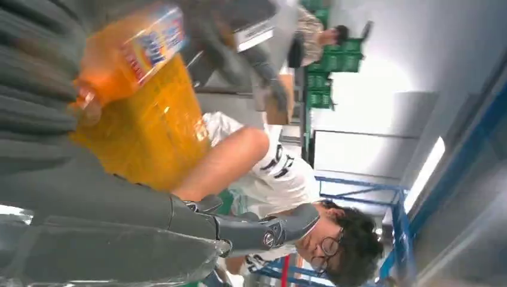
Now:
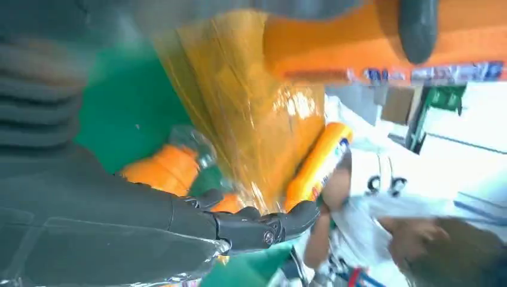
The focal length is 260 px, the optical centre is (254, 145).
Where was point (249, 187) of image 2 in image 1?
hidden
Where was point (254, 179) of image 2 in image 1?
hidden
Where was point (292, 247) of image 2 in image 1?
hidden
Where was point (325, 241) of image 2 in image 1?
hidden
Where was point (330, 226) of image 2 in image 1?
hidden
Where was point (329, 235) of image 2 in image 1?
hidden
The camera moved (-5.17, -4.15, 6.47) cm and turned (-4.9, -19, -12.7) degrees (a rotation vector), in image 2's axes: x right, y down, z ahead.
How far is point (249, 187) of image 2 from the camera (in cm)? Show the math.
In image 1: hidden, so can't triangulate
Depth by eye: about 47.1 cm
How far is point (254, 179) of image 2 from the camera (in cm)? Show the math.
In image 1: hidden, so can't triangulate
Depth by eye: about 47.3 cm
